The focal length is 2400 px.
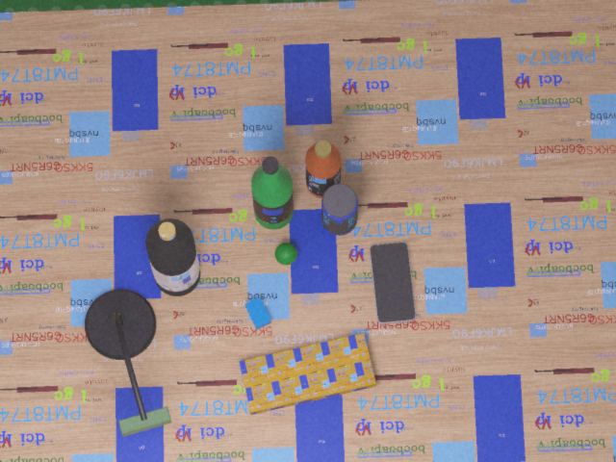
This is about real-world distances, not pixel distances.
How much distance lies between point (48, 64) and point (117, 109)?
0.166 metres

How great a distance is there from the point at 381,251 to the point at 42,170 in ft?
2.198

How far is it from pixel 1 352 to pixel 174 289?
35.0 cm

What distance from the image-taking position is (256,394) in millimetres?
4464

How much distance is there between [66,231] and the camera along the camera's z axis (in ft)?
15.021

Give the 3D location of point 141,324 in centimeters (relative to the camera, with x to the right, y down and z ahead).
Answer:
(-31.2, 17.6, 451.0)

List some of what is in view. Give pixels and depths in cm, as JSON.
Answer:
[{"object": "ball", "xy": [286, 253], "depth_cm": 452.0}]

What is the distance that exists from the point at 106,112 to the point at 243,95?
0.268 meters

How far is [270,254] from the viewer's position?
4.563 metres

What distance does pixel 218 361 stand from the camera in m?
4.508

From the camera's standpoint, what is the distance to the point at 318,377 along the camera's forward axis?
447.1cm

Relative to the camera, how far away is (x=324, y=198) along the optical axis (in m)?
4.453

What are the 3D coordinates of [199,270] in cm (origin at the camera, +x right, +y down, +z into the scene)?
(-20.4, 7.5, 452.4)

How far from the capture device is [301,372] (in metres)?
4.474

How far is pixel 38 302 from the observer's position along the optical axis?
4541mm
